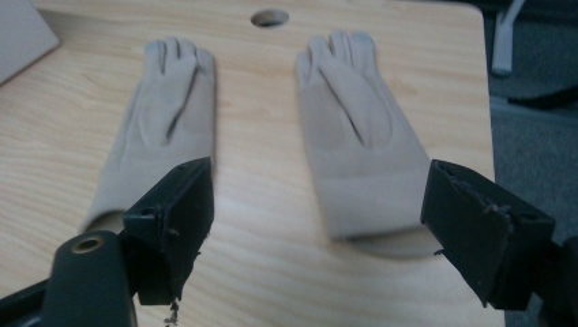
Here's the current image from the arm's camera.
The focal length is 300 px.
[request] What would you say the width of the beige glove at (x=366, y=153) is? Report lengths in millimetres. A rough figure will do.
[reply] My estimate is 88 mm.
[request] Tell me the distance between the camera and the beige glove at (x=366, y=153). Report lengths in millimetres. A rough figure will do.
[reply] 221 mm from the camera.
